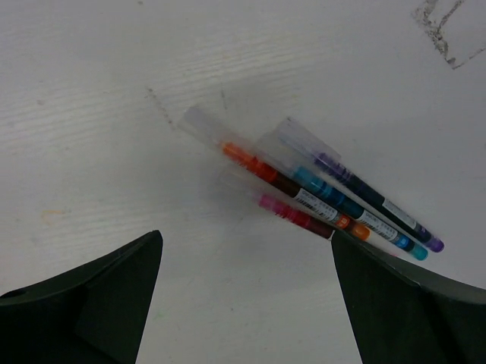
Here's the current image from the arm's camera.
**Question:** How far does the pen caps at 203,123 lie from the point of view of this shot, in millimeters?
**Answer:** Approximately 181 millimeters.

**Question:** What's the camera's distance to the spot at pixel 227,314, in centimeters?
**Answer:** Approximately 22.1 centimeters.

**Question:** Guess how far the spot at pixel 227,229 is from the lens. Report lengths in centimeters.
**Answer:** Approximately 20.2 centimeters.

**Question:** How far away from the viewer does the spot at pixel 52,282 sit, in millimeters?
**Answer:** Approximately 83 millimeters.

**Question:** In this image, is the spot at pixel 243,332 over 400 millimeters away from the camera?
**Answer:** Nope.

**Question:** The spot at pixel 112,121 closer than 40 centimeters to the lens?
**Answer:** Yep.

